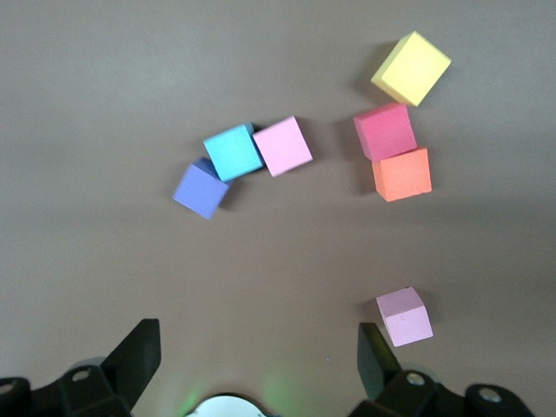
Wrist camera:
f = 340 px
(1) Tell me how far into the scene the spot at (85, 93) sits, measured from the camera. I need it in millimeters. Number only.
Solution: 492
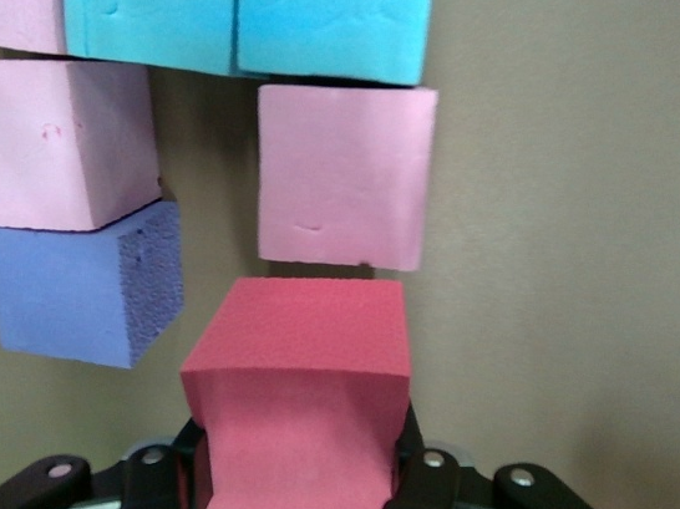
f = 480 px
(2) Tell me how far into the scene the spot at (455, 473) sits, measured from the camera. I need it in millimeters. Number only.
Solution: 112
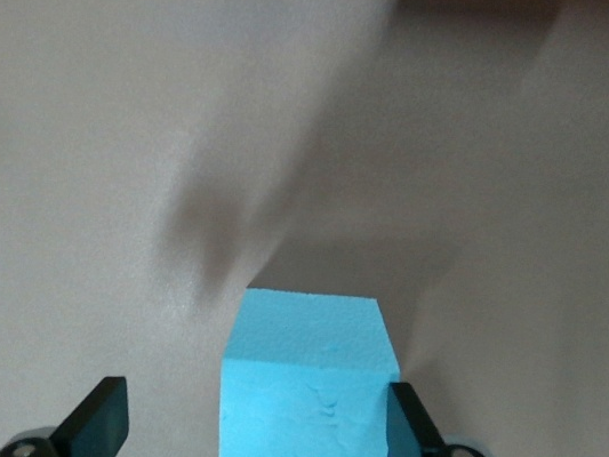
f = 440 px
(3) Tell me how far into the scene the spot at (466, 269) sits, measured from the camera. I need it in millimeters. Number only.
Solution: 196
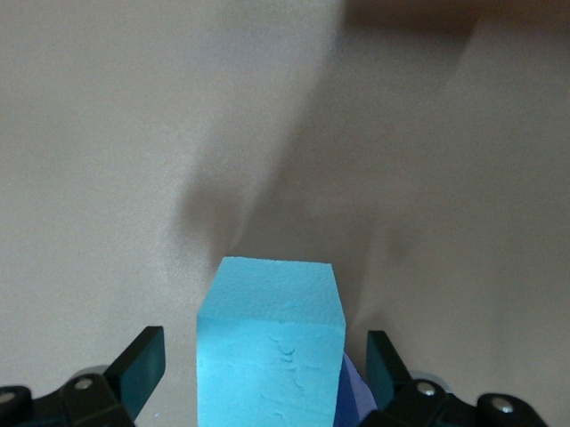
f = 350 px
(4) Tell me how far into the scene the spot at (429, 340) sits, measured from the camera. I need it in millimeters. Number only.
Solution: 202
